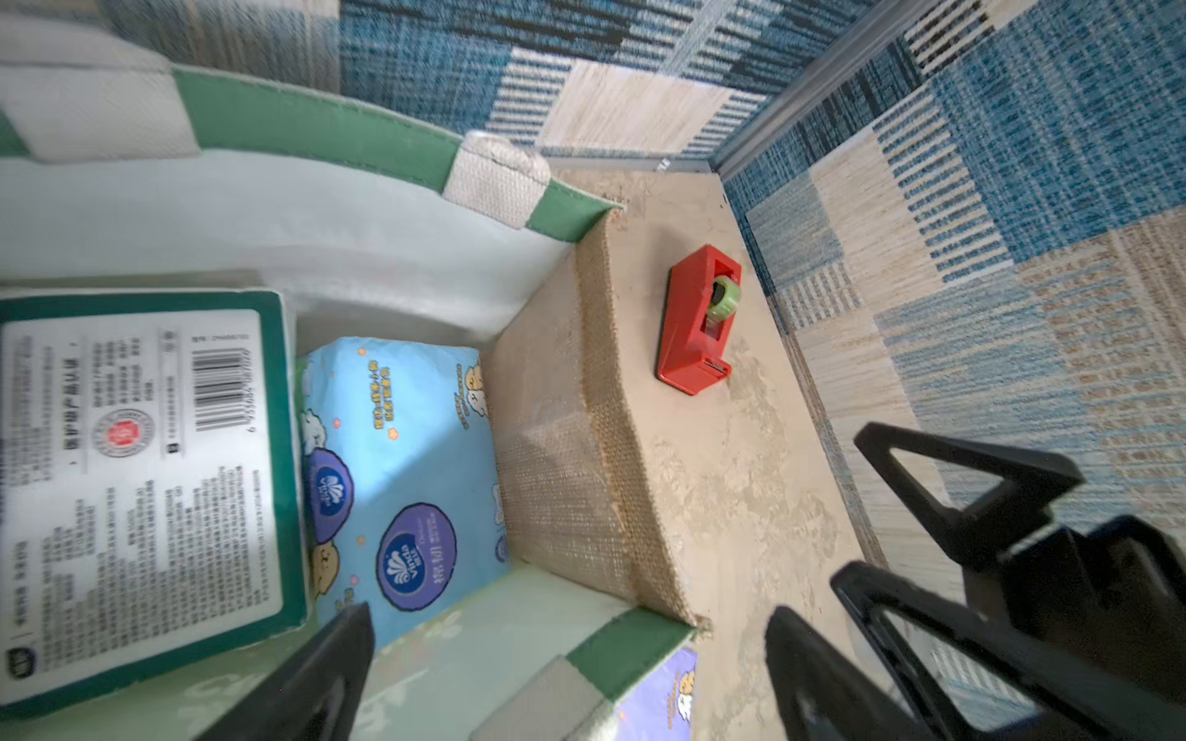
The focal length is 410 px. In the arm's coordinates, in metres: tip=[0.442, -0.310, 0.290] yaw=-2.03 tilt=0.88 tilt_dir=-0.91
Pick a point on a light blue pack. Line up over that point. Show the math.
Light blue pack: pixel (398, 461)
Spot straight below the gripper: (446, 541)
Offset right in the picture ≈ -0.028 m
Offset up in the picture ≈ 0.038 m
Picture right, in the arm's axes = (cos(yaw), sin(yaw)) = (cos(-2.03), sin(-2.03)) = (-0.443, -0.896)
Picture up, in the arm's axes = (-sin(yaw), cos(yaw)) = (0.896, -0.443)
Move = offset right × picture right + offset up × picture up = -0.028 × (-0.443, -0.896) + 0.038 × (0.896, -0.443) = (0.046, 0.008) m
Target = tip + move = (0.442, -0.310) + (0.046, 0.008) = (0.488, -0.302) m
Length of the move = √(0.046² + 0.008²) = 0.047 m
Lined up before the move (within 0.02 m)? 0.047 ≥ 0.02, so no
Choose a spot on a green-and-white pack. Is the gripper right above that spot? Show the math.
Green-and-white pack: pixel (140, 461)
Spot straight below the gripper: (446, 541)
Offset right in the picture ≈ -0.118 m
Offset up in the picture ≈ 0.033 m
Picture right, in the arm's axes = (cos(yaw), sin(yaw)) = (cos(-2.03), sin(-2.03)) = (-0.443, -0.896)
Picture up, in the arm's axes = (-sin(yaw), cos(yaw)) = (0.896, -0.443)
Move = offset right × picture right + offset up × picture up = -0.118 × (-0.443, -0.896) + 0.033 × (0.896, -0.443) = (0.082, 0.091) m
Target = tip + move = (0.442, -0.310) + (0.082, 0.091) = (0.524, -0.219) m
Length of the move = √(0.082² + 0.091²) = 0.122 m
Lined up (within 0.02 m)? 0.122 ≥ 0.02, so no
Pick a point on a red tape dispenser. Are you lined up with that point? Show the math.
Red tape dispenser: pixel (696, 322)
Spot straight below the gripper: (446, 541)
Offset right in the picture ≈ 0.268 m
Offset up in the picture ≈ 0.192 m
Picture right, in the arm's axes = (cos(yaw), sin(yaw)) = (cos(-2.03), sin(-2.03)) = (-0.443, -0.896)
Picture up, in the arm's axes = (-sin(yaw), cos(yaw)) = (0.896, -0.443)
Move = offset right × picture right + offset up × picture up = 0.268 × (-0.443, -0.896) + 0.192 × (0.896, -0.443) = (0.053, -0.325) m
Target = tip + move = (0.442, -0.310) + (0.053, -0.325) = (0.495, -0.635) m
Length of the move = √(0.053² + (-0.325)²) = 0.329 m
Lined up (within 0.02 m)? 0.329 ≥ 0.02, so no
